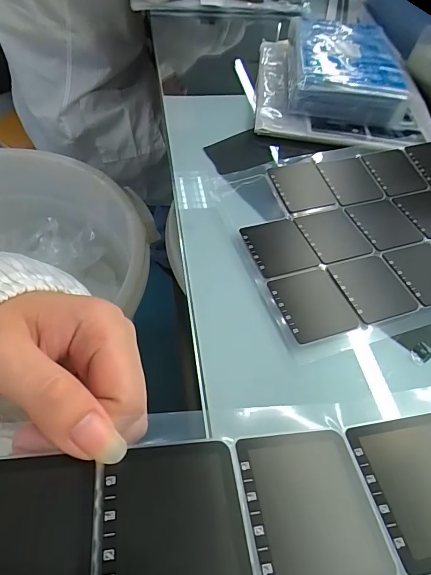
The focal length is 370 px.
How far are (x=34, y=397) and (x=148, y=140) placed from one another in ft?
2.602

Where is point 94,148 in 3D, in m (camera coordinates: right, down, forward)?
(-0.272, -0.311, 0.839)

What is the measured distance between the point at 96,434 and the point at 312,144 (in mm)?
372

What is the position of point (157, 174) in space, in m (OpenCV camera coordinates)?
(-0.135, -0.262, 0.870)

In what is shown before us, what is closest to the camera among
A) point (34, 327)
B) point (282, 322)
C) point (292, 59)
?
point (34, 327)

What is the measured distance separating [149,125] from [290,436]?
2.610 feet

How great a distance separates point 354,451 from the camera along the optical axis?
0.166 metres

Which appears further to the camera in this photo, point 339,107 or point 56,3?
point 56,3

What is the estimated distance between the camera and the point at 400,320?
271 millimetres

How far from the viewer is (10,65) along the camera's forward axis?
2.581 ft

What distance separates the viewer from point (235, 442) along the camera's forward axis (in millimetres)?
159

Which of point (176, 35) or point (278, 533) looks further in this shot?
point (176, 35)

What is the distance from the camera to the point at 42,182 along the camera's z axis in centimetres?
71.6

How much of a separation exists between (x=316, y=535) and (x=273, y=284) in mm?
173

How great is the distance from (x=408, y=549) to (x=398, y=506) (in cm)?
1.5

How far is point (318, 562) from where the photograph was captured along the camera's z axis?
0.133 m

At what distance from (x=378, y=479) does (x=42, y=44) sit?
2.727 feet

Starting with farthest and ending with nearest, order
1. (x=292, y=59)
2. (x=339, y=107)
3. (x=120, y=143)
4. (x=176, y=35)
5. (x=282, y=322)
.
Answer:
(x=120, y=143)
(x=176, y=35)
(x=292, y=59)
(x=339, y=107)
(x=282, y=322)

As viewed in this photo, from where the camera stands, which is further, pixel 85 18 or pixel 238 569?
pixel 85 18

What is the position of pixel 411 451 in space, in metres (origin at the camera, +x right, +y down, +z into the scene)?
(0.087, 0.073, 0.166)

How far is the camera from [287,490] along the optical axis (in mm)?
149

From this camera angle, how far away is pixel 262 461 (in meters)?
0.156

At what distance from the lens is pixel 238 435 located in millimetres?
160
